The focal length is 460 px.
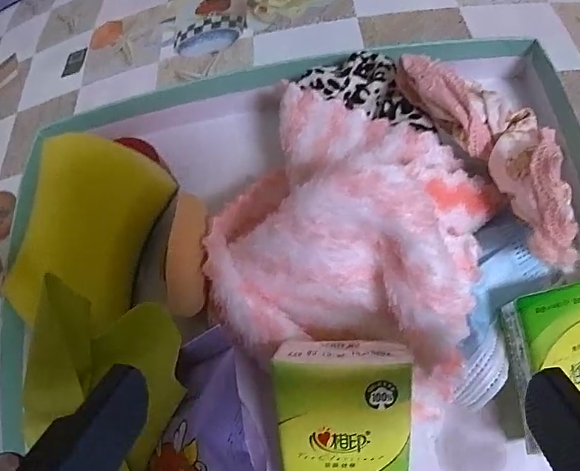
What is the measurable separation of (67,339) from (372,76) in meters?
0.17

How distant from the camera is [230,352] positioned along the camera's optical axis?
167 mm

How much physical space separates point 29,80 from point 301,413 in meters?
0.34

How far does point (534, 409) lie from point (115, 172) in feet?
0.60

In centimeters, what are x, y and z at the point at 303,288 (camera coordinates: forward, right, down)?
(16.4, 0.5, 1.9)

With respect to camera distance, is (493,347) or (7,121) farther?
(7,121)

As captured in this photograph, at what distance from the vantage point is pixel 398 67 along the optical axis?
17.9 cm

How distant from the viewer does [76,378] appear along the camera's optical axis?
0.540ft

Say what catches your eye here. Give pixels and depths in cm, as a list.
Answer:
- purple pouch [214,453]: 15.0 cm
- teal-rimmed tray [557,101]: 18.8 cm
- fluffy pink garment [346,246]: 15.0 cm

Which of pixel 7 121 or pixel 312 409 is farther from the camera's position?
pixel 7 121

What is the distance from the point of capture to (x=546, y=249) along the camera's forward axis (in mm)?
136

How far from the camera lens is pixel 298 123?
18.9cm

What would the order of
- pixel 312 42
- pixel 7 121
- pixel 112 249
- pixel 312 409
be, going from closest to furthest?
pixel 312 409 → pixel 112 249 → pixel 312 42 → pixel 7 121

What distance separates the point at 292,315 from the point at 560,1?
10.61 inches

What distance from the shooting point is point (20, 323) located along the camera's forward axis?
215mm

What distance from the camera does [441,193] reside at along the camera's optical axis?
6.45 inches

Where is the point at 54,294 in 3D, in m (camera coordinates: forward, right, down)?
(0.167, -0.096, 0.024)

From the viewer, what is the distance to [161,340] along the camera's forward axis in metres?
0.18
